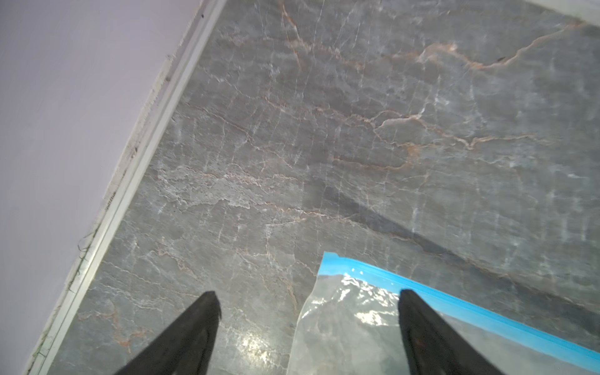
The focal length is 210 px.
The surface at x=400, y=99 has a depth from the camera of 0.187 m.
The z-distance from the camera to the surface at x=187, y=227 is 0.197 m.
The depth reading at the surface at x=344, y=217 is 0.183 m.
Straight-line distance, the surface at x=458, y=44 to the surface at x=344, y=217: 0.174 m.
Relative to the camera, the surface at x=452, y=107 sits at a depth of 0.181 m.
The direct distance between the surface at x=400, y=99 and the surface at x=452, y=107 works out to 0.044 m.
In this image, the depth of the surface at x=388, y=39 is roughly 0.192 m.
